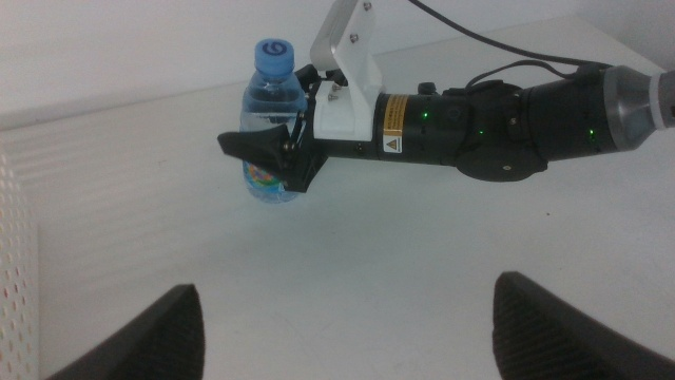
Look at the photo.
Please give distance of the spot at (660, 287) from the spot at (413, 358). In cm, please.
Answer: 24.4 centimeters
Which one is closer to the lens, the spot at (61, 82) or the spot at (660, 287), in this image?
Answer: the spot at (660, 287)
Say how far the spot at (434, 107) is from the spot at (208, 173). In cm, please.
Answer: 27.5 centimeters
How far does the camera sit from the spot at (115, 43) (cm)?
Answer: 54.3 centimeters
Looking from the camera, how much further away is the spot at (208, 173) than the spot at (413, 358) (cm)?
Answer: 14.4 centimeters
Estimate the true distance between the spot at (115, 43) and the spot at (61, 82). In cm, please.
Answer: 7.9 centimeters
